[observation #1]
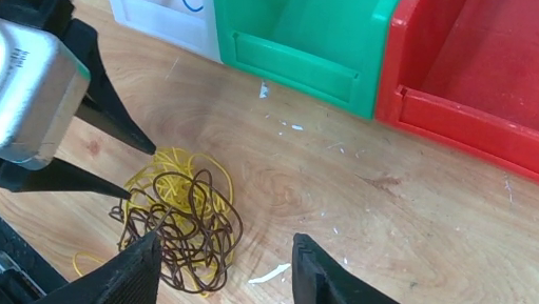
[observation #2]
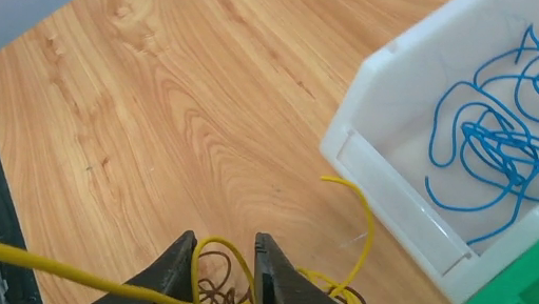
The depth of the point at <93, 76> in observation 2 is 0.42 m.
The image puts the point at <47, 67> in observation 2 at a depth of 0.44 m.
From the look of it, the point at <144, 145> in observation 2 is 0.36 m from the camera.
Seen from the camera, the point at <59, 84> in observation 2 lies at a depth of 0.42 m.
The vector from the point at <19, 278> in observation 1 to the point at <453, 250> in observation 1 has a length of 0.39 m.
